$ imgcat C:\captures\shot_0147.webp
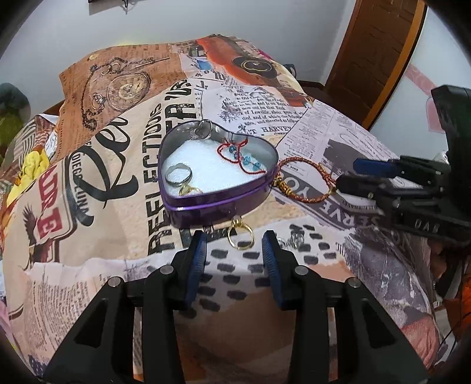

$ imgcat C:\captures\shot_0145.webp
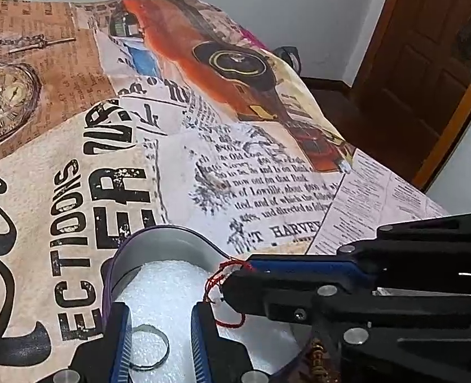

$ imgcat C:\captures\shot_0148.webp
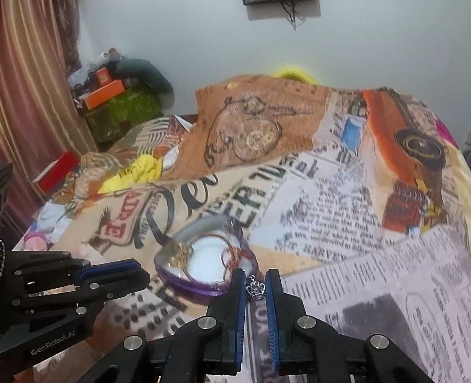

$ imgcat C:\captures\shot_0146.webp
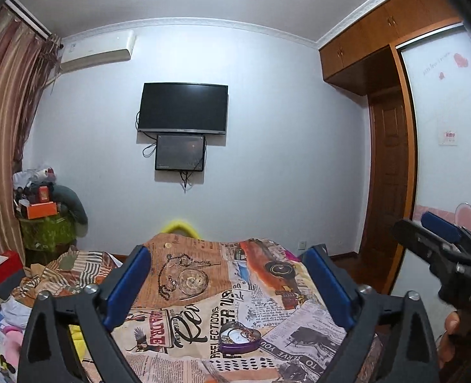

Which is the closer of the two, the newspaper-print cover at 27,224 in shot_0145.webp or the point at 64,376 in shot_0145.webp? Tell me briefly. It's the point at 64,376 in shot_0145.webp.
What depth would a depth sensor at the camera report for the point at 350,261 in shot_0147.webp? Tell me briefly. 4.4 inches, roughly.
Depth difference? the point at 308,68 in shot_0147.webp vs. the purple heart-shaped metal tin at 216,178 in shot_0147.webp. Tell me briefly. My estimate is 56.6 inches.
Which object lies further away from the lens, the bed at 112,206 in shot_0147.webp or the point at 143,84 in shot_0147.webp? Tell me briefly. The point at 143,84 in shot_0147.webp is farther.
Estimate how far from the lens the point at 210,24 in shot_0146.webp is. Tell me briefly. It's 58.3 inches away.
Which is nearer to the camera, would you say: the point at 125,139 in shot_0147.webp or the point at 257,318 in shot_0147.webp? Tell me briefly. The point at 257,318 in shot_0147.webp, I think.
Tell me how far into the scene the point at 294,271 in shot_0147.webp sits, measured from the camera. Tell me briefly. Somewhere near 3.0 inches.
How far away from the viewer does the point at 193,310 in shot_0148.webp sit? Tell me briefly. Its depth is about 7.9 inches.
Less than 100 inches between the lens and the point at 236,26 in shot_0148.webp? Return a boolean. True
